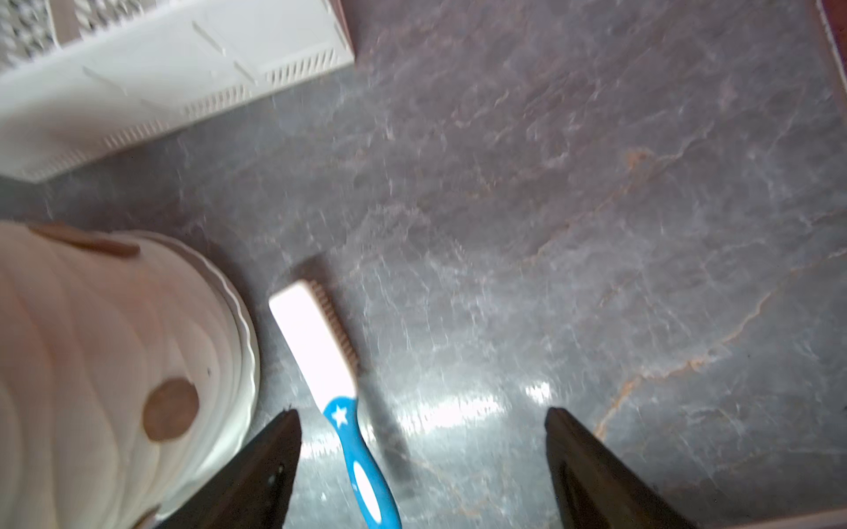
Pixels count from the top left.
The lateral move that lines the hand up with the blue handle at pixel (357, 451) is 4.3 cm left.
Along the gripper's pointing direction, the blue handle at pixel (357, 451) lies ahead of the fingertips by 6.6 cm.
